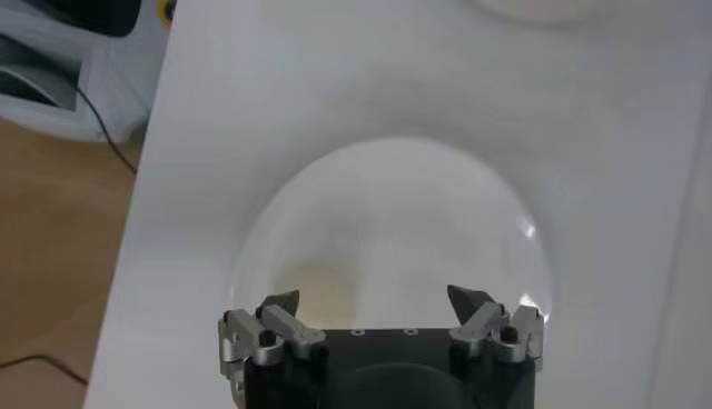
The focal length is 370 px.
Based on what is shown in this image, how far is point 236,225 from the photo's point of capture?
1.079 ft

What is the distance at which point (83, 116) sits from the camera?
2.556 feet

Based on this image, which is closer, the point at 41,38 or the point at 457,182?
the point at 457,182

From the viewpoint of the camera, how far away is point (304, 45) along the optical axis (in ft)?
1.111

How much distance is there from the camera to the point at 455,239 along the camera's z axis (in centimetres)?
36.7

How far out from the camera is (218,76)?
1.062 ft

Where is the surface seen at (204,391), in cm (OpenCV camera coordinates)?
(-13.9, 16.2, 32.6)

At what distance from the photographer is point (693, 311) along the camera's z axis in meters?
0.419

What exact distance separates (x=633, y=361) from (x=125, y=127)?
99.7 centimetres

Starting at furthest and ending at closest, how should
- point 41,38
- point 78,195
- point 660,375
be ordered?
1. point 78,195
2. point 41,38
3. point 660,375

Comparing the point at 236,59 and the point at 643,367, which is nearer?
the point at 236,59

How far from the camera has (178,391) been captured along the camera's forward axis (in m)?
0.321

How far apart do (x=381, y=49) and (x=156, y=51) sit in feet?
2.114

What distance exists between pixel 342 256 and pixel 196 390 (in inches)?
6.94

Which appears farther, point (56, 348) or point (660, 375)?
point (56, 348)

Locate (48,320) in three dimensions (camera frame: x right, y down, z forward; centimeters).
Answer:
(-81.3, 28.7, 95.0)

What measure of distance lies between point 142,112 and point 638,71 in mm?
890

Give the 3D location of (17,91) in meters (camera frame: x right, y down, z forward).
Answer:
(-0.717, -0.251, 0.763)

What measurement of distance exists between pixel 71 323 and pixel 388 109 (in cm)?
107.1

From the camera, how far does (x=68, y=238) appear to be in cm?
95.3

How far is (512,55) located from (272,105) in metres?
0.253

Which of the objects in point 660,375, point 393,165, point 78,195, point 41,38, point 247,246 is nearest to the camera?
point 247,246

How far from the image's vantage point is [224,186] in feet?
1.071
